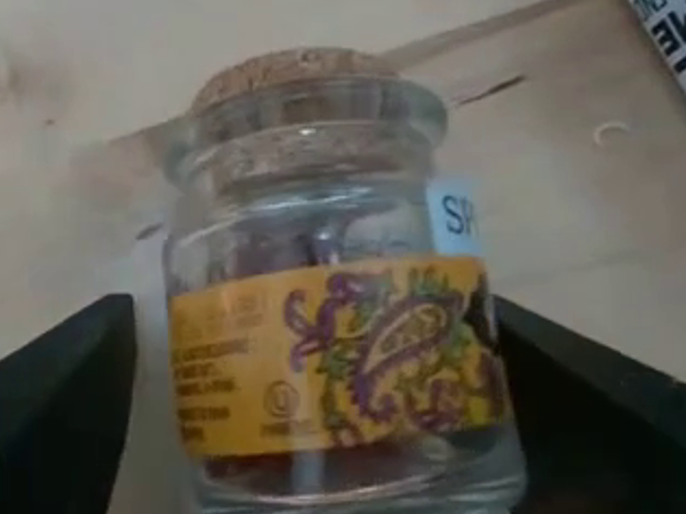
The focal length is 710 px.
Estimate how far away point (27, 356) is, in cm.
8.1
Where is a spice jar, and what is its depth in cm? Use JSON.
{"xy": [351, 436], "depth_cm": 6.8}
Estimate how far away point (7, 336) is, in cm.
10.7
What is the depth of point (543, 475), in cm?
8.3
